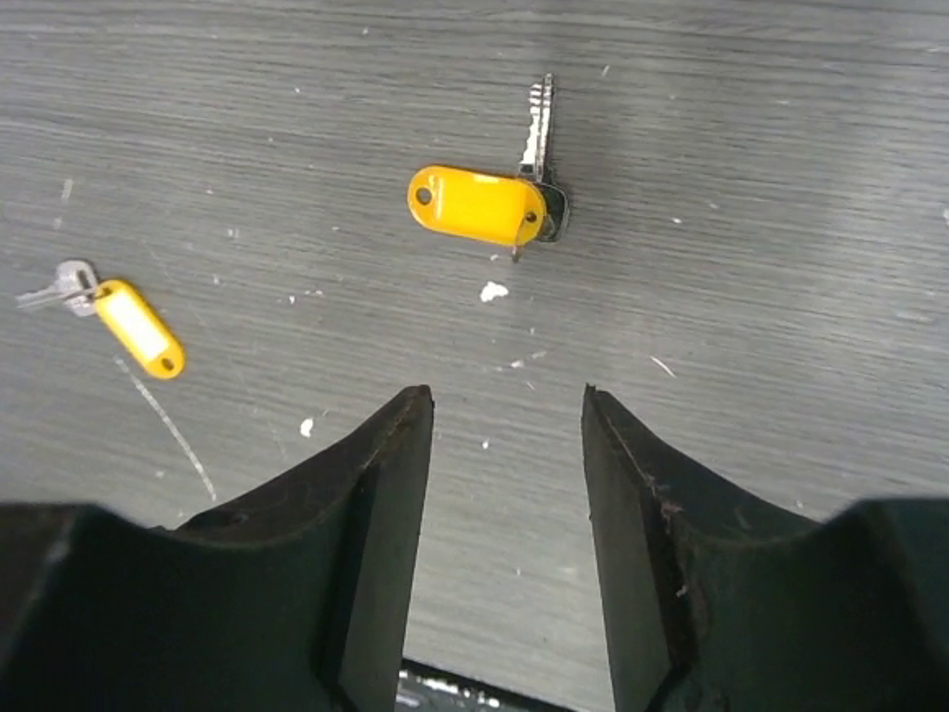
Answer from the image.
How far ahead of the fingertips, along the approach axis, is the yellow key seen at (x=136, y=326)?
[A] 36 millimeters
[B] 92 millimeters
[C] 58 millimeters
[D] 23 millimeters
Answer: [B] 92 millimeters
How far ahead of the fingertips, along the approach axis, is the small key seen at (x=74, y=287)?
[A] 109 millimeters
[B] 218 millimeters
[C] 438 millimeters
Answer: [A] 109 millimeters
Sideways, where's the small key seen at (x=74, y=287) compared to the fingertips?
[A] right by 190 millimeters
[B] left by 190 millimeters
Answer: [B] left by 190 millimeters
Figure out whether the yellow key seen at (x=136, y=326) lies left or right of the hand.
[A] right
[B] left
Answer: [B] left
